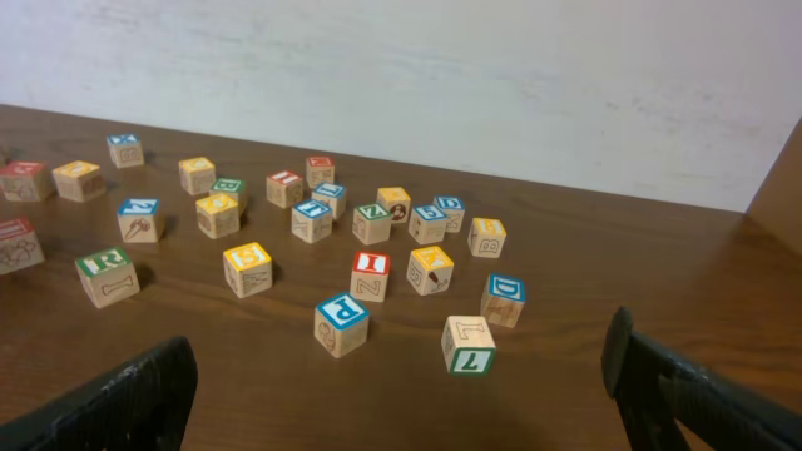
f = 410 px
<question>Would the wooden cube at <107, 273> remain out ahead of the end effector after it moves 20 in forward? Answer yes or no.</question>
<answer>No</answer>
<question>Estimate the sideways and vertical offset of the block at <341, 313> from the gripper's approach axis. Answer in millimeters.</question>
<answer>41 to the left, 110 down</answer>
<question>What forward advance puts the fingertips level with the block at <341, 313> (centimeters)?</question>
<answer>16.7</answer>
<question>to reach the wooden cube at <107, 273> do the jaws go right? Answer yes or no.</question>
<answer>No</answer>
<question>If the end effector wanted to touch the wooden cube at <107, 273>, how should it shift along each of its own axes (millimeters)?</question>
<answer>214 to the left, 86 down, 181 forward</answer>
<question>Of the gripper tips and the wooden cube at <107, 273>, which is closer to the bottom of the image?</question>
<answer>The gripper tips</answer>
